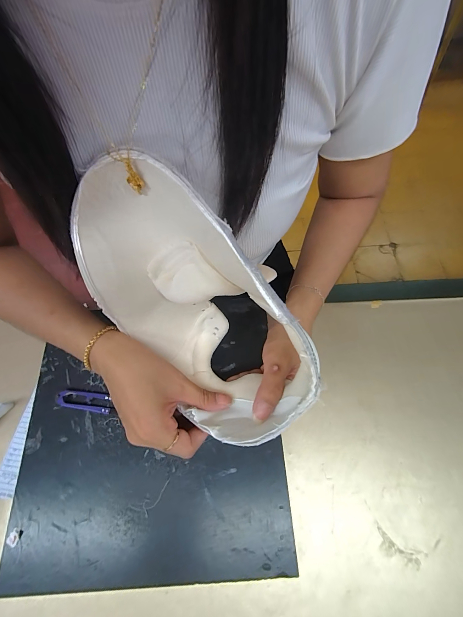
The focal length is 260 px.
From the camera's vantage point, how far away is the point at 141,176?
0.180m

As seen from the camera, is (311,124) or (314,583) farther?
(314,583)

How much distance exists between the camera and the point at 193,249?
19.9 cm

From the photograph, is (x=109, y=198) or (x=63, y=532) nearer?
(x=109, y=198)

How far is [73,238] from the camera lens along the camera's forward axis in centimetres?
19.5

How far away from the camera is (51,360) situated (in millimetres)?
348

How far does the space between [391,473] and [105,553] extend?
12.60 inches

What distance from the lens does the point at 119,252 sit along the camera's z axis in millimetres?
210

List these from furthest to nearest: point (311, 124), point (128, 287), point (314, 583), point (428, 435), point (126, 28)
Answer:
1. point (428, 435)
2. point (314, 583)
3. point (128, 287)
4. point (311, 124)
5. point (126, 28)

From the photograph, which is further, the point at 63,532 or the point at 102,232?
the point at 63,532

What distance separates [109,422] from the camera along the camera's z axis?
12.42 inches

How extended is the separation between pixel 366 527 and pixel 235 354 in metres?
0.235

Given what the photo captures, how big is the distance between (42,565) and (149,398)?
0.224 metres

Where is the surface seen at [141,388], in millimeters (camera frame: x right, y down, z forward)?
(-79, 70, 228)

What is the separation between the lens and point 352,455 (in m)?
0.309

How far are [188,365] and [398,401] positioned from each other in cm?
26.5

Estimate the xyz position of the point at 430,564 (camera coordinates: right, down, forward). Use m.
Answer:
(0.205, 0.264, 0.270)

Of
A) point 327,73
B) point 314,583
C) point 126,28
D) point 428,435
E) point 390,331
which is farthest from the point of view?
point 390,331

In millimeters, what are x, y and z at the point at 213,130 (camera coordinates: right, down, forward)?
(-12, -120, 177)

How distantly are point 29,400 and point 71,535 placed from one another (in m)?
0.170

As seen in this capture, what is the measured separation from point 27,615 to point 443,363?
0.551 meters

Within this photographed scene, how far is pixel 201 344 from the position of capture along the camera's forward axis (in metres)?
0.295

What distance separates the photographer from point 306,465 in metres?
0.309
